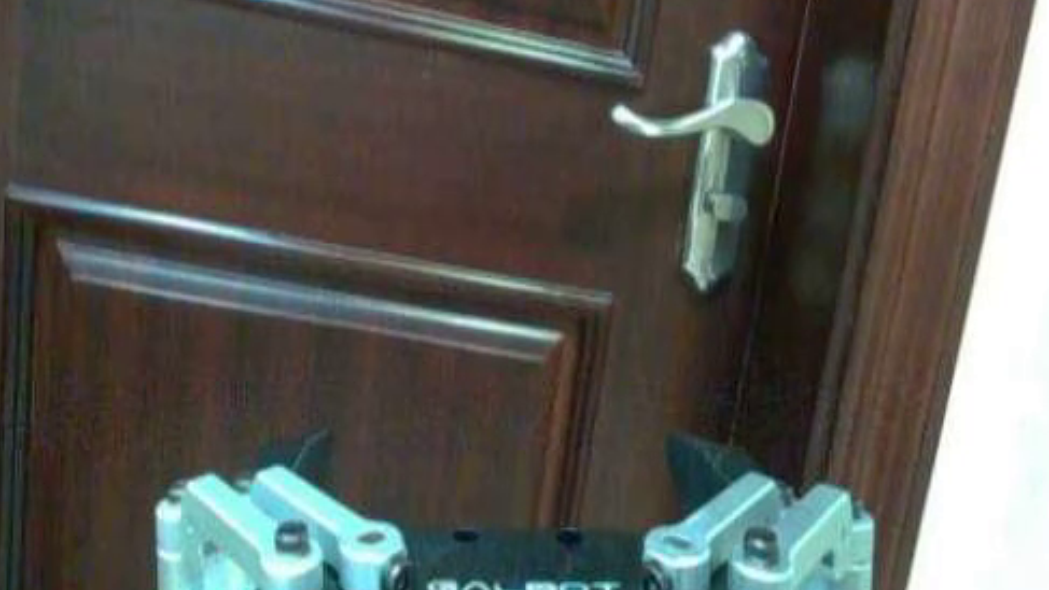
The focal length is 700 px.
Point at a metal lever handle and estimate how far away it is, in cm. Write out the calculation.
Pixel: (746, 117)
Opposite edges: (612, 113), (773, 123)
Size in the image = √((773 - 612)² + (123 - 113)²) = 161 px
True size ≈ 11.8 cm
Depth = focal length × true size / size in the image = 700 × 11.8 / 161 = 51.3 cm
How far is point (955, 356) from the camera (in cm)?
45.2
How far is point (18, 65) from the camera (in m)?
0.50
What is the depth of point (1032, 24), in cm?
45.7
